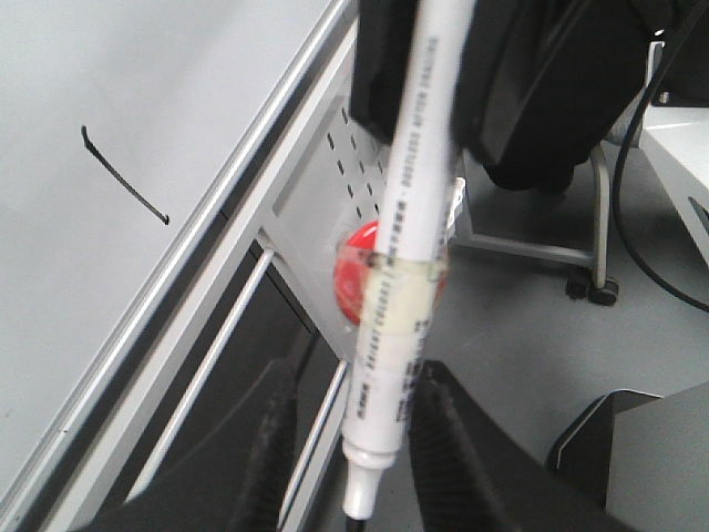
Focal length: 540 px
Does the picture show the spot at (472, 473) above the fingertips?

No.

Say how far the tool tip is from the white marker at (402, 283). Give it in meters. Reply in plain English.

The white marker at (402, 283) is located 0.033 meters from the end effector's fingertips.

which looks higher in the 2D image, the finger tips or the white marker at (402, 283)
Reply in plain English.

In the 2D image, the white marker at (402, 283) appears higher than the finger tips.

